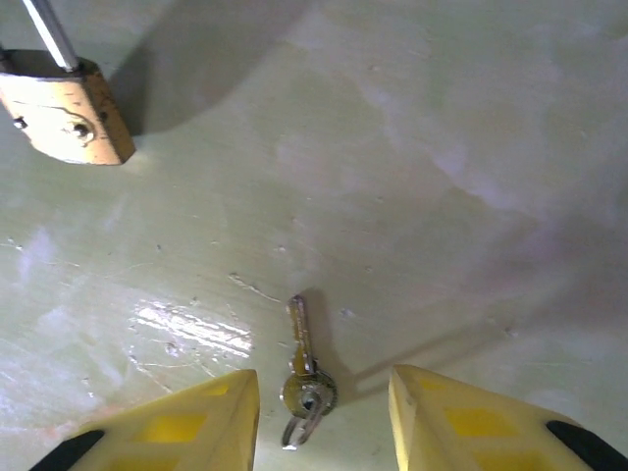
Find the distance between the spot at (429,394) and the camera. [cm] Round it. Depth: 7 cm.
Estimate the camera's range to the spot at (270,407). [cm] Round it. 11 cm.
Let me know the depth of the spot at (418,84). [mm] 99 mm.
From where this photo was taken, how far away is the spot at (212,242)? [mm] About 110 mm.
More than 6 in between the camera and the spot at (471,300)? No.
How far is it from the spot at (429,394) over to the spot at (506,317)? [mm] Close to 38 mm.
